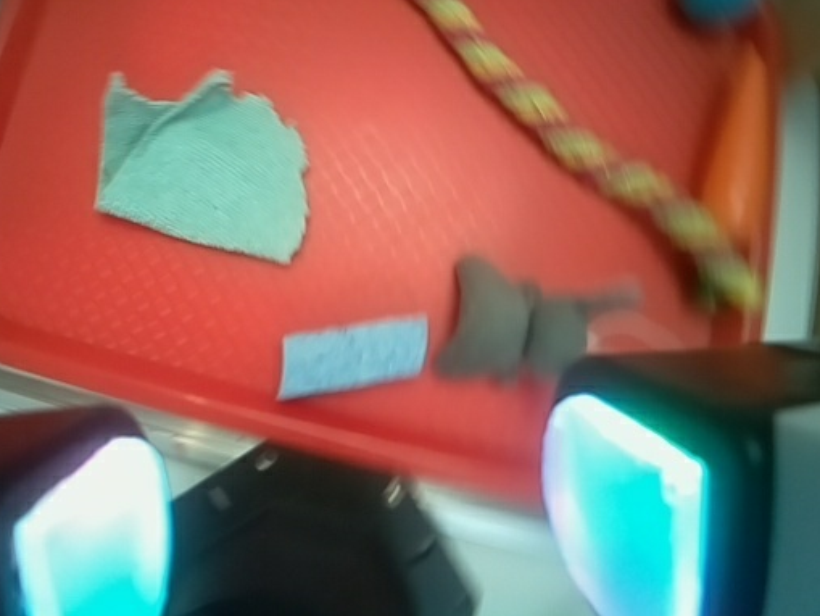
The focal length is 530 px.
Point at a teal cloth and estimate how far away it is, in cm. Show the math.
Position in the image: (203, 170)
Edges: (103, 132), (302, 180)
Apparent span = √((302 − 103)² + (180 − 132)²) = 205 px
Physical span ≈ 9.8 cm
Distance = focal length × physical span ÷ apparent span = 530 × 9.8 ÷ 205 = 25.3 cm
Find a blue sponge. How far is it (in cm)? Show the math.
Position in the image: (379, 352)
Edges: (283, 368), (426, 345)
Apparent span = √((426 − 283)² + (368 − 345)²) = 145 px
Physical span ≈ 6.5 cm
Distance = focal length × physical span ÷ apparent span = 530 × 6.5 ÷ 145 = 23.8 cm
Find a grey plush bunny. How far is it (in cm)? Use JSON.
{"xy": [511, 328], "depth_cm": 23.0}
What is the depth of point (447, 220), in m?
0.264
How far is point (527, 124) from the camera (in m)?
0.263
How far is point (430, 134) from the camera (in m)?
0.270
